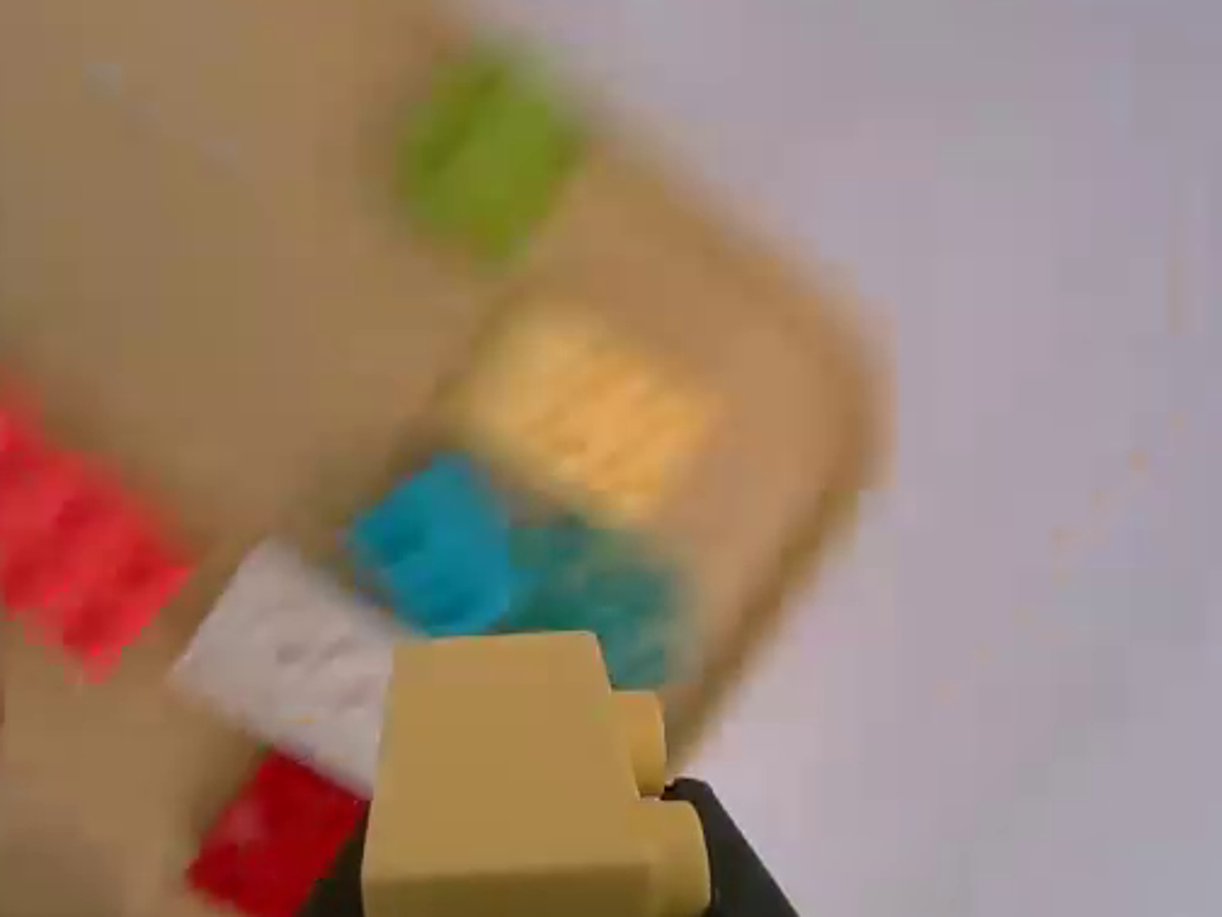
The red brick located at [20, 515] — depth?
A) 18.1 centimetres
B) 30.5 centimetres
A)
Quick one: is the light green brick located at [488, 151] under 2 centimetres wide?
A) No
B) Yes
A)
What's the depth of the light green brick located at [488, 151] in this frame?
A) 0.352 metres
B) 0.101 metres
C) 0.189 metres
C)
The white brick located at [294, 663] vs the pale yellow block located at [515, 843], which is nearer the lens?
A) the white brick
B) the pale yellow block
B)
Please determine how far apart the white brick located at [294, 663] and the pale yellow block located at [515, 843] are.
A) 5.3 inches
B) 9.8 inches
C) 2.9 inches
A)
